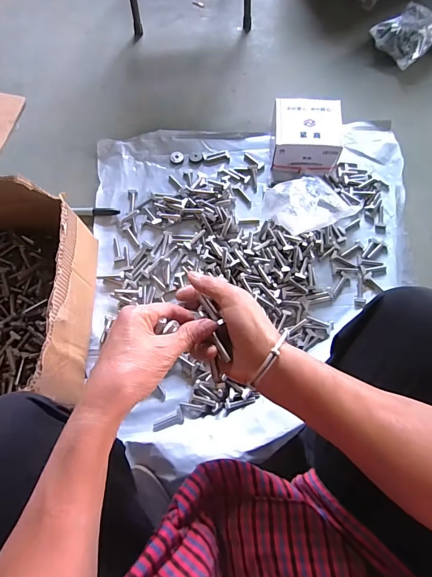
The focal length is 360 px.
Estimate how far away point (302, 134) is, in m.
0.763
